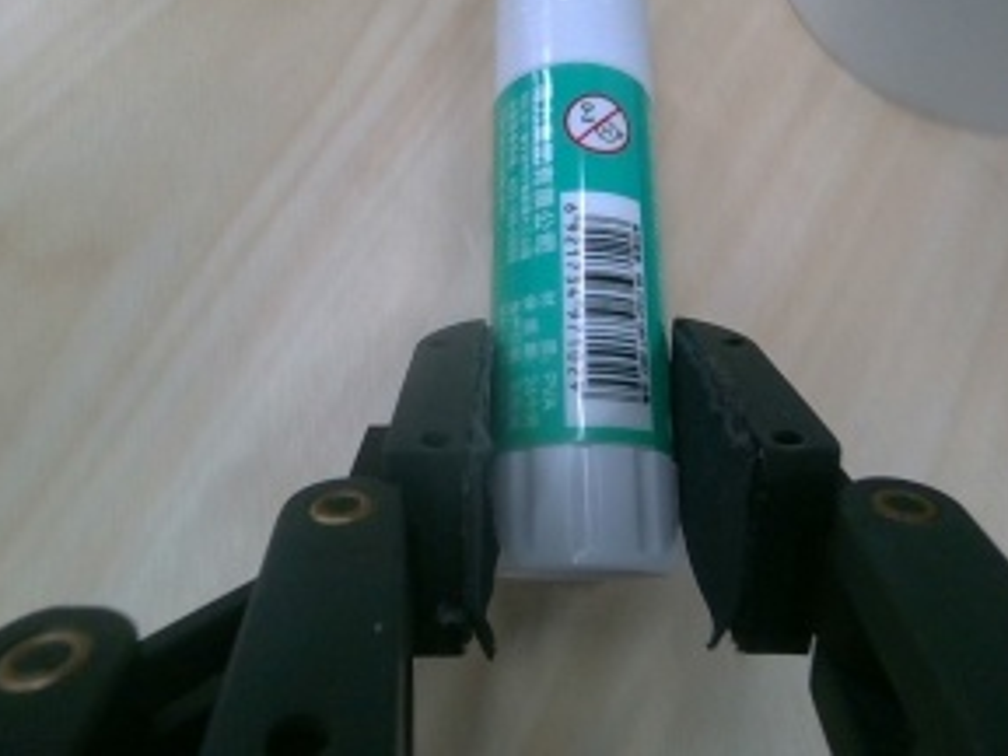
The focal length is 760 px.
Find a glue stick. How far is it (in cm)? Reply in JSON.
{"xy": [582, 467], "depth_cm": 8.7}
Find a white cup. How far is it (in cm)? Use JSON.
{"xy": [1006, 19], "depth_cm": 12.5}
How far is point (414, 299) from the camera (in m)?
0.125
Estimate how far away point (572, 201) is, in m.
0.097
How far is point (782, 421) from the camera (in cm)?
7.7
